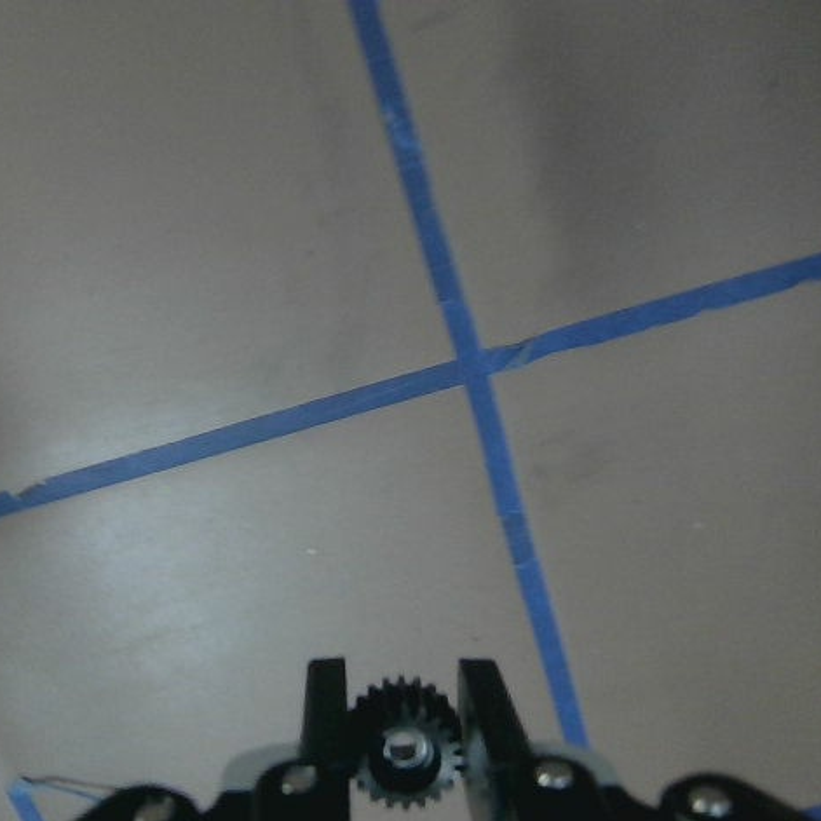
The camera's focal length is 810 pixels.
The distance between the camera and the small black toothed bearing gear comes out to 13.8 cm.
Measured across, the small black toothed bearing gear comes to 1.7 cm.
